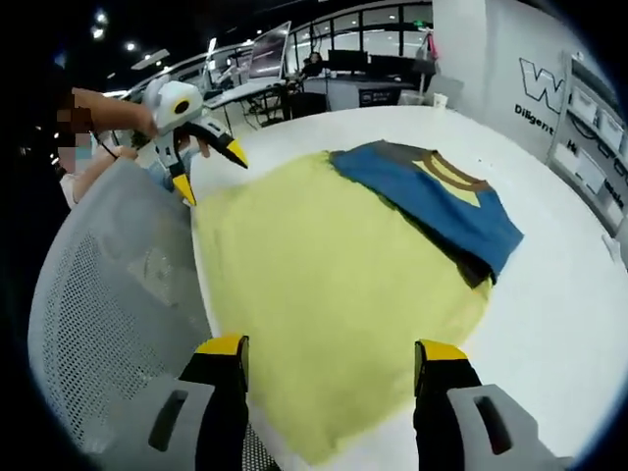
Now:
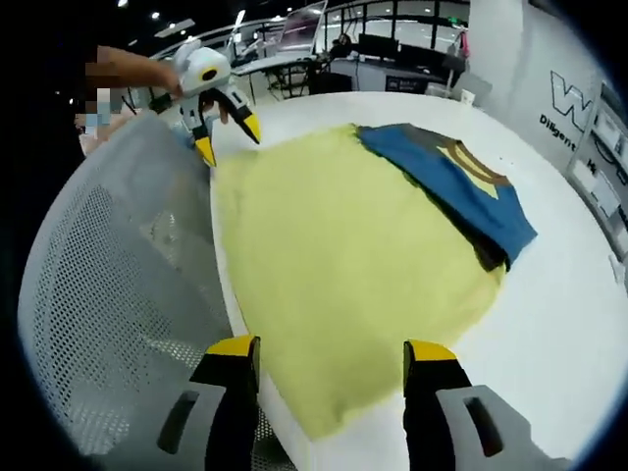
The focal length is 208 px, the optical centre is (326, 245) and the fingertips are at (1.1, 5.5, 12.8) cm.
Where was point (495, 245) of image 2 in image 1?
[478, 261]
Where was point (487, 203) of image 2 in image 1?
[468, 214]
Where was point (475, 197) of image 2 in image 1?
[455, 210]
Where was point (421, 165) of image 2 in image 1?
[397, 185]
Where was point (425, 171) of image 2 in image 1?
[401, 191]
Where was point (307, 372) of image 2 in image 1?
[300, 398]
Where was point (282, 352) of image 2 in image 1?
[274, 379]
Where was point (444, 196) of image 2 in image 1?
[422, 216]
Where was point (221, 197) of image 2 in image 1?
[203, 237]
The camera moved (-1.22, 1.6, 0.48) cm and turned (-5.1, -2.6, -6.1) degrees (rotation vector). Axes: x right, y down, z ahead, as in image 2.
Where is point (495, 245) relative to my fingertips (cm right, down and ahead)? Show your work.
In image 1: (478, 261)
Lens distortion: too large to triangulate
Depth by eye ≈ 17.1 cm
Right of the camera ≈ 18.3 cm
Down from the camera ≈ 0.0 cm
From the fingertips = (right, down, depth) - fingertips = (18.3, 0.0, 17.1) - (1.1, 5.5, 12.8) = (17.2, -5.5, 4.3) cm
Between the fingers? no
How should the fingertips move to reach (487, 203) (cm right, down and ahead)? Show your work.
In image 1: (468, 214)
Lens distortion: too large to triangulate
Depth by eye ≈ 22.1 cm
Right of the camera ≈ 22.4 cm
Down from the camera ≈ -5.8 cm
From the fingertips = (right, down, depth) - fingertips = (22.4, -5.8, 22.1) - (1.1, 5.5, 12.8) = (21.3, -11.3, 9.3) cm
Between the fingers? no
